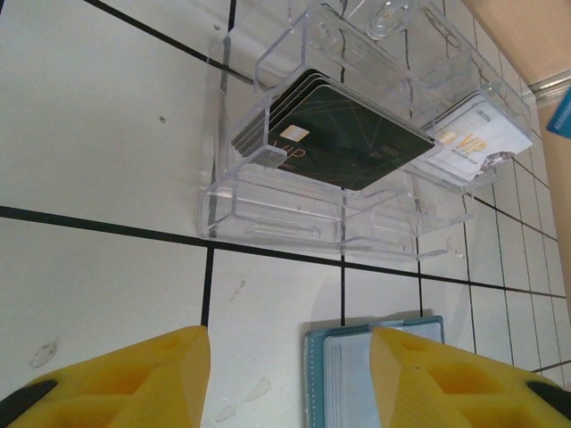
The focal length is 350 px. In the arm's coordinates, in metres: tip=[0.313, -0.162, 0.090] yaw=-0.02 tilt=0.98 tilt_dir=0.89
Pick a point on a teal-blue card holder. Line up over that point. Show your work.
Teal-blue card holder: at (340, 379)
Where the gripper would land: (162, 329)
Gap right in the image: about 0.104 m
Gap up in the image: about -0.032 m
Image right, in the arm's axes = (cos(yaw), sin(yaw)) = (cos(-0.02), sin(-0.02)) = (1.000, -0.020)
Image up, in the arm's axes = (-sin(yaw), cos(yaw)) = (0.020, 1.000)
Move = gap right * image right + gap up * image up = 0.104 * (1.000, -0.020) + (-0.032) * (0.020, 1.000) = (0.103, -0.034) m
New position = tip + move = (0.313, -0.162) + (0.103, -0.034) = (0.416, -0.196) m
Distance to move = sqrt(0.103^2 + (-0.034)^2) = 0.108 m
Already lined up (within 0.02 m)? 0.108 >= 0.02, so no
